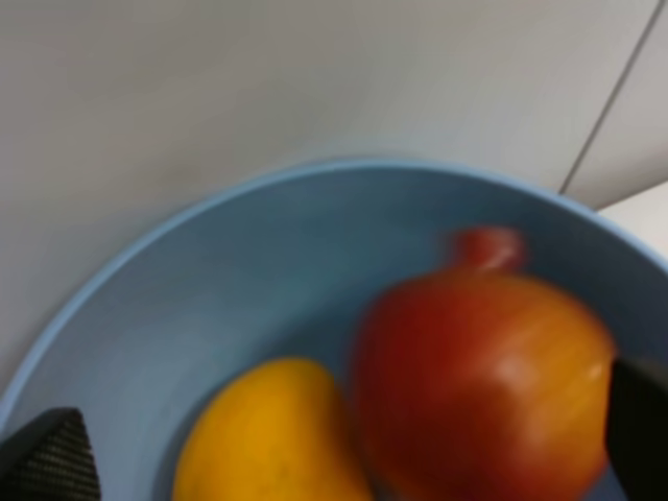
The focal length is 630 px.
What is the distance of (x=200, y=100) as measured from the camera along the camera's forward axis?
208 mm

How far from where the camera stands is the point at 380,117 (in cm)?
24.9

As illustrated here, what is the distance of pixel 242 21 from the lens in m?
0.20

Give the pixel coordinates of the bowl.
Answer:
(210, 283)

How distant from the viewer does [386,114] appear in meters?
0.25
